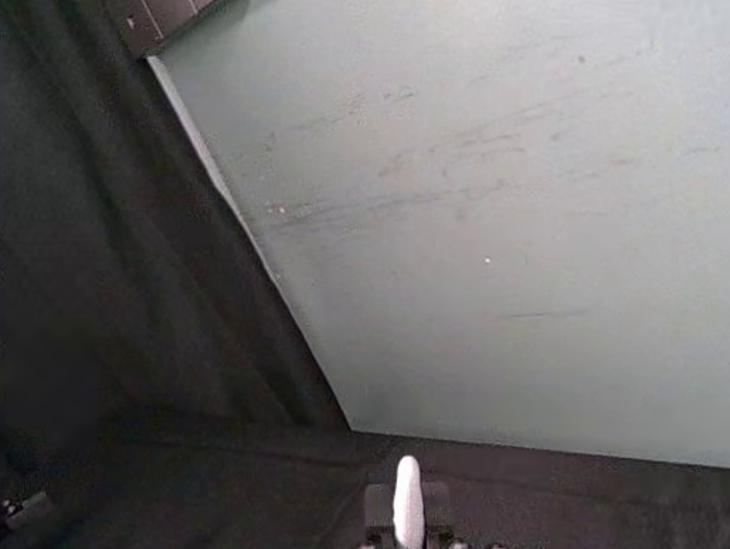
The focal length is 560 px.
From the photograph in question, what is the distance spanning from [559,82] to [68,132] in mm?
665

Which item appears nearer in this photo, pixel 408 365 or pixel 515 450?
pixel 515 450

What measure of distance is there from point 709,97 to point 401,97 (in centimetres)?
32.9

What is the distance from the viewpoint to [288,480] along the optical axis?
21.93 inches

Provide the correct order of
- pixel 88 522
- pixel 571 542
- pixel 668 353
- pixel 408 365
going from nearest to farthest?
pixel 571 542, pixel 88 522, pixel 668 353, pixel 408 365

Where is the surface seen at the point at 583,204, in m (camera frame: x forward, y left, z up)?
(0.647, -0.253, 0.080)

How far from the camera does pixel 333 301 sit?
0.950m

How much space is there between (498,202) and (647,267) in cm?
19.0

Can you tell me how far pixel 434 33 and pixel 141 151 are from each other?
478 mm

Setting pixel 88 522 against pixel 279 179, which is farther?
pixel 279 179

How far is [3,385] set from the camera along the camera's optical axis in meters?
0.778

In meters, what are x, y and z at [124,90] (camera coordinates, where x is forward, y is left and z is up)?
(0.824, 0.353, 0.270)

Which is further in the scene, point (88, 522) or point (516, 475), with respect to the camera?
point (88, 522)

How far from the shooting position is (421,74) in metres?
0.663

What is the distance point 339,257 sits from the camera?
892 millimetres

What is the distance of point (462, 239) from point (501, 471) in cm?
36.7

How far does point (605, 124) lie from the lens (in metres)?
0.590

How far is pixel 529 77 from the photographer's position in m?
0.604

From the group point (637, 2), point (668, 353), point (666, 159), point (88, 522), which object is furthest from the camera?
point (668, 353)

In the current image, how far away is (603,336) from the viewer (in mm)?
725

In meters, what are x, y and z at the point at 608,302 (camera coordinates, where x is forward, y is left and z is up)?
(0.696, -0.306, -0.036)

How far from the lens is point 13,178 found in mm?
772

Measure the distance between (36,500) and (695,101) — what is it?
2.295 feet
